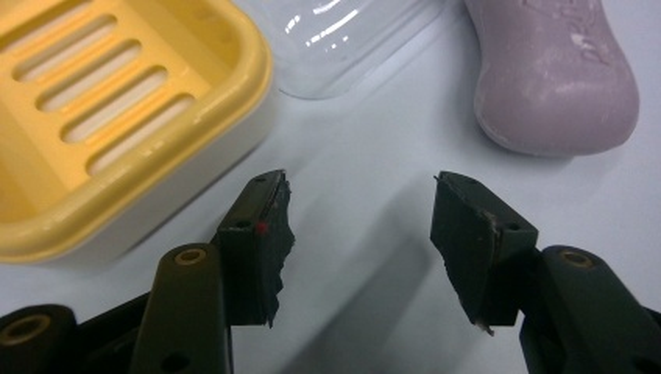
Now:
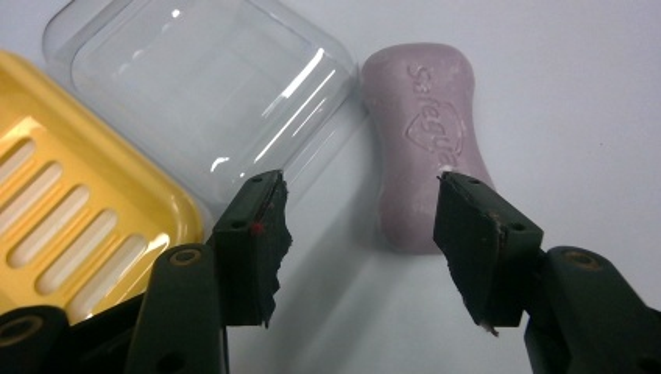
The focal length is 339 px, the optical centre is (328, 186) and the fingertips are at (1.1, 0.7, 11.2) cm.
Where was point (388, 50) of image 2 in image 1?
out of view
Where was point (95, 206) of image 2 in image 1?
[146, 61]
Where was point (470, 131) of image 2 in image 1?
[600, 7]
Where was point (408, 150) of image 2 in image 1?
[527, 16]
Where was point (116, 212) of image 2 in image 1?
[167, 69]
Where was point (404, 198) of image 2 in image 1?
[521, 66]
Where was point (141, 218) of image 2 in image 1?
[192, 76]
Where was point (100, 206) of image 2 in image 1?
[151, 61]
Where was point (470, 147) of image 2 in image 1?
[602, 22]
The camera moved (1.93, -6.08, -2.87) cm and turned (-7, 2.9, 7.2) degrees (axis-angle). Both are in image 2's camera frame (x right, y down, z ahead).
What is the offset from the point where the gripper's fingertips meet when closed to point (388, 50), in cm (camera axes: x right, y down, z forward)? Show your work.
Match in image 1: out of view, so can't triangulate
Depth by eye ≈ 14.7 cm
Right of the camera = (x - centre x) · depth / focal length = (388 - 328) · 14.7 / 339 = 2.6 cm
Down from the camera = (y - centre y) · depth / focal length = (50 - 186) · 14.7 / 339 = -5.9 cm
Offset = (right, down, depth) - fingertips = (2.6, -5.9, 14.7) - (1.1, 0.7, 11.2) = (1.5, -6.6, 3.5) cm
Would the fingertips close on that exact spot? no
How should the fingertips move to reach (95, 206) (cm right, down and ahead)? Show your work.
Match in image 1: (146, 61)
Lens distortion: small
With the camera's turn undone = (146, 61) rotated by (7, -2.9, -7.2) degrees = (95, 34)
Parallax in y = 34 - 206 = -172 px
Pixels from centre = 34 - 186 = -152 px
Depth = (focal length · move down - pixels from centre · move ahead) / parallax = (339 · (-6.08) - (-152) · (-2.87)) / (-172) = (-2061.12 - 436.24) / (-172) = -2497.36 / (-172) = 14.5 cm
Right of the camera = (x - centre x) · depth / focal length = (95 - 328) · 14.5 / 339 = -10.0 cm
Down from the camera = (y - centre y) · depth / focal length = (206 - 186) · 14.5 / 339 = 0.9 cm
Offset = (right, down, depth) - fingertips = (-10.0, 0.9, 14.5) - (1.1, 0.7, 11.2) = (-11.1, 0.2, 3.3) cm
Would the fingertips close on that exact spot? no
